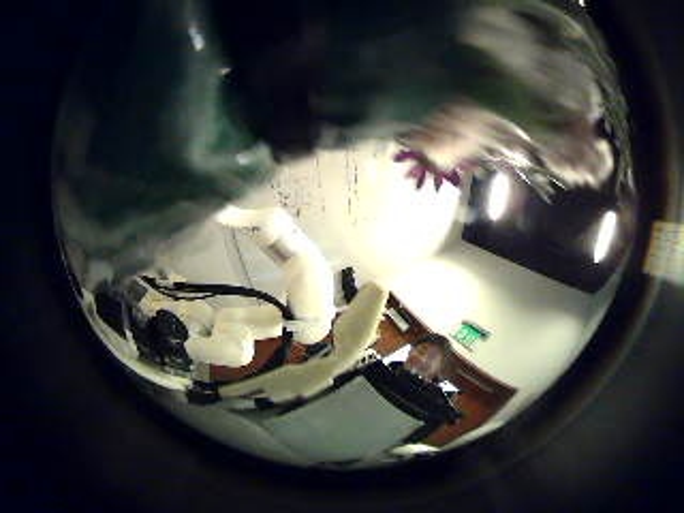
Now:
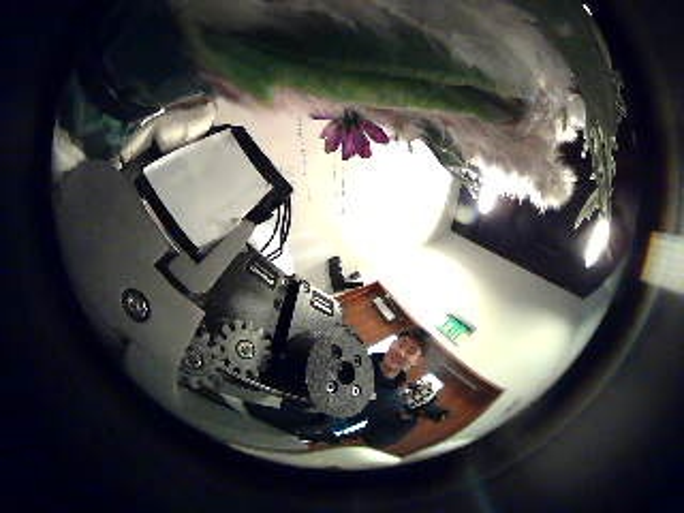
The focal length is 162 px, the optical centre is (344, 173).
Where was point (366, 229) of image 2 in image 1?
[379, 240]
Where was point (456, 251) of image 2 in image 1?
[465, 259]
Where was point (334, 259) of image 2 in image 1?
[347, 270]
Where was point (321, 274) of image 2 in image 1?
[335, 286]
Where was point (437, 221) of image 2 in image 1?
[445, 232]
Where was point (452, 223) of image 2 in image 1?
[461, 232]
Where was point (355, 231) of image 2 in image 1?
[368, 242]
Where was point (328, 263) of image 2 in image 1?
[341, 275]
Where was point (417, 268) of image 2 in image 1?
[429, 277]
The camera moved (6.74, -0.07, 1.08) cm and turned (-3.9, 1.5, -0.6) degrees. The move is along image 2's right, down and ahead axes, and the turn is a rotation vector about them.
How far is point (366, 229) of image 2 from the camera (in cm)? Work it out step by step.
Same point in image 1: (379, 240)
Lens distortion: small
With the camera's turn undone = (379, 240) rotated by (3.9, -1.5, 0.6) degrees = (373, 227)
Shift in x = 373 - 366 = 7 px, too small to triangulate
Depth ≈ 131.7 cm
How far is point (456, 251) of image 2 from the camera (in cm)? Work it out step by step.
Same point in image 1: (465, 259)
Lens distortion: too large to triangulate
Depth ≈ 159.7 cm
